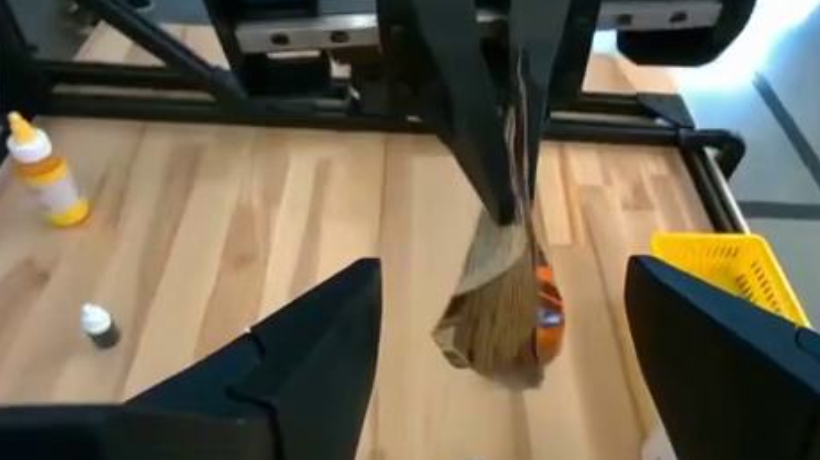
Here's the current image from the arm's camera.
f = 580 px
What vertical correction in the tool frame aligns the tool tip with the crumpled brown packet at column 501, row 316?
down: 1.1 in
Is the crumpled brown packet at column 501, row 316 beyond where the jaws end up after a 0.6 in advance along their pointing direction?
yes
